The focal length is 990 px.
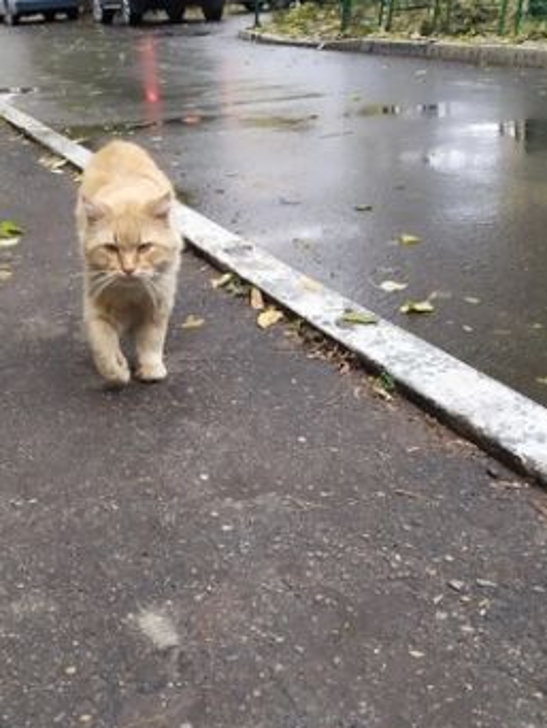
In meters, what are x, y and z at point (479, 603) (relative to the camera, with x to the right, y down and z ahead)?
(0.53, 0.62, 2.53)

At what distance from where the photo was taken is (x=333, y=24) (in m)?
20.4

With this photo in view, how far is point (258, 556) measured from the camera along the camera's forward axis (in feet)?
9.07

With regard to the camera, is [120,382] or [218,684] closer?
[218,684]

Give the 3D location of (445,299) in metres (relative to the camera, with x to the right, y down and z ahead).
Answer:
(0.86, -0.32, 5.06)

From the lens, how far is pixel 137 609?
8.29ft

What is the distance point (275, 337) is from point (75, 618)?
2211 millimetres

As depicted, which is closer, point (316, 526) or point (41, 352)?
point (316, 526)

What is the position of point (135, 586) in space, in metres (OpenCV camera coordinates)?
(-0.38, 0.60, 2.63)

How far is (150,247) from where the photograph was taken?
3.63m

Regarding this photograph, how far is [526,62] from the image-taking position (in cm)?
1450

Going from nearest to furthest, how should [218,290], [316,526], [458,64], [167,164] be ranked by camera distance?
[316,526] < [218,290] < [167,164] < [458,64]

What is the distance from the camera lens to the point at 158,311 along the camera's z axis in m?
3.84

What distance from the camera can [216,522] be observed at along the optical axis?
294 cm

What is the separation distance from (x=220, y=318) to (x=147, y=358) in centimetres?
88

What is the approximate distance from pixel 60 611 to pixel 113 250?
4.94 feet

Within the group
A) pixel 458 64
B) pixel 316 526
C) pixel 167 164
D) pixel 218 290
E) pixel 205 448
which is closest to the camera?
pixel 316 526

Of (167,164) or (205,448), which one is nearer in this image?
(205,448)

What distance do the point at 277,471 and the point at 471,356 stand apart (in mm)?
1380

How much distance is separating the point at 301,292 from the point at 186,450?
66.5 inches

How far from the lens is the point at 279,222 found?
673 cm

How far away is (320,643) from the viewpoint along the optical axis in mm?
2385

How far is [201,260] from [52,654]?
12.1 feet
